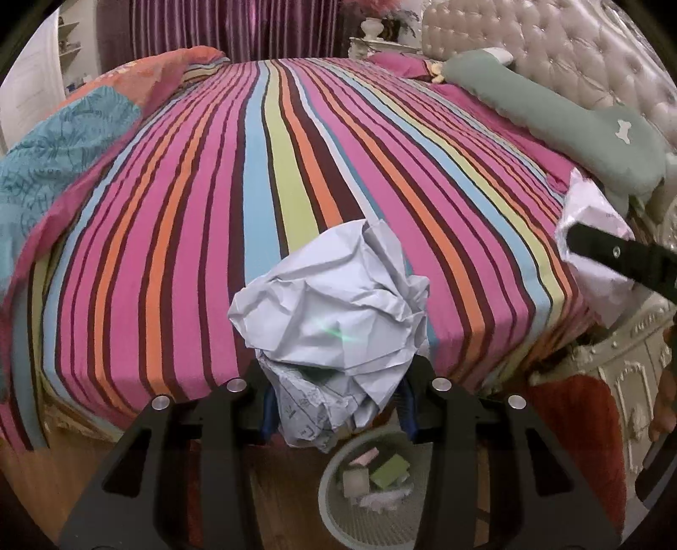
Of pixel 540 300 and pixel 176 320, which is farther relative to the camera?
pixel 540 300

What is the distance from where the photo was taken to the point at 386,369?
0.08 m

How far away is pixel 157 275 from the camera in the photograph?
0.652 feet

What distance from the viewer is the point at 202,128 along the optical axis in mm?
384

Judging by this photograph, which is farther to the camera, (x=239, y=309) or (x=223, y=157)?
(x=223, y=157)

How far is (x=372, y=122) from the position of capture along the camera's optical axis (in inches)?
16.73

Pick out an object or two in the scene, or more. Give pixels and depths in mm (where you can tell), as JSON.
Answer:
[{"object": "waste bin", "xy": [339, 508]}, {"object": "crumpled paper ball", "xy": [334, 313], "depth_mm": 81}, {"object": "striped bed", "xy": [262, 178], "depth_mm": 286}]

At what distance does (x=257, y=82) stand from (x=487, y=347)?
0.86 metres

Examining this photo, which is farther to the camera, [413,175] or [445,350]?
[413,175]

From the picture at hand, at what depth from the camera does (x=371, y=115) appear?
17.60 inches

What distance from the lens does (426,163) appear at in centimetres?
34.2

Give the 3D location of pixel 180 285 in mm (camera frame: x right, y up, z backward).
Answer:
(-136, -9, -196)

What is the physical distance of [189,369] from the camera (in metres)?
0.16

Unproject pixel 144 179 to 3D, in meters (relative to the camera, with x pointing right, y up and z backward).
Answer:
(-0.285, 0.140, -0.285)

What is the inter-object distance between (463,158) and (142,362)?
1.671ft

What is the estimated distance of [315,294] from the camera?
0.274 ft

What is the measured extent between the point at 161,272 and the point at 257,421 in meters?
0.20

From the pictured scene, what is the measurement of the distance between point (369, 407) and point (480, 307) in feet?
0.58
